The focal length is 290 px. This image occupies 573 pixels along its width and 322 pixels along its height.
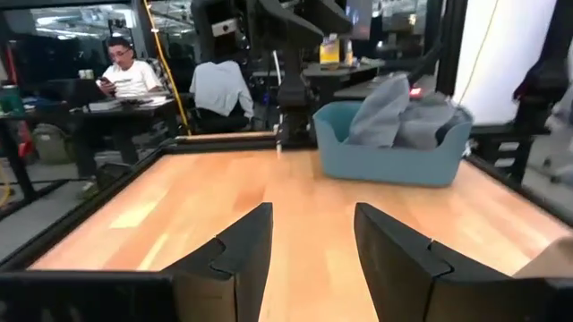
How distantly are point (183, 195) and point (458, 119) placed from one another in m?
0.502

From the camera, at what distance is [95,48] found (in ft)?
10.836

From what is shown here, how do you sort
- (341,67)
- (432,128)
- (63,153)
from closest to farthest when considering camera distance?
(432,128), (341,67), (63,153)

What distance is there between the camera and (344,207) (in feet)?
1.550

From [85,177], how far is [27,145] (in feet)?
4.465

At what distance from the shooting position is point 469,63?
277.3 centimetres

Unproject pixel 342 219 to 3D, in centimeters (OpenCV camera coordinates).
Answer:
(8.0, 8.4, 43.8)

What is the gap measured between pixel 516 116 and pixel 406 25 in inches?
113.54

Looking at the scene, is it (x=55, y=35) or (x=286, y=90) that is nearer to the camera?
(x=286, y=90)

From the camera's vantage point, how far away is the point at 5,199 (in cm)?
242.2

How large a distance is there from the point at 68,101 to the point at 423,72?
2408mm

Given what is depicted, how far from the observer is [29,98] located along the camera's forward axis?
220.1 cm

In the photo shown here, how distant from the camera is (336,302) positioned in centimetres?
29.3

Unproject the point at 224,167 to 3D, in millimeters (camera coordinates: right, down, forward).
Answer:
(-148, 9, 663)

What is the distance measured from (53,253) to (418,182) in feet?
1.876

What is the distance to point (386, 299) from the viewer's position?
0.088 m

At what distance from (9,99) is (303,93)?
90.04 inches

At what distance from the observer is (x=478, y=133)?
0.740 meters

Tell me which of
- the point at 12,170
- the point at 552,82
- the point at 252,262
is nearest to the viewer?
the point at 252,262

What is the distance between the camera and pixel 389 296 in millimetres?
89

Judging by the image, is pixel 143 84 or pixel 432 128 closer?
pixel 432 128

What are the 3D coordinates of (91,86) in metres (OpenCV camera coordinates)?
(-1.448, -0.569, 2.106)
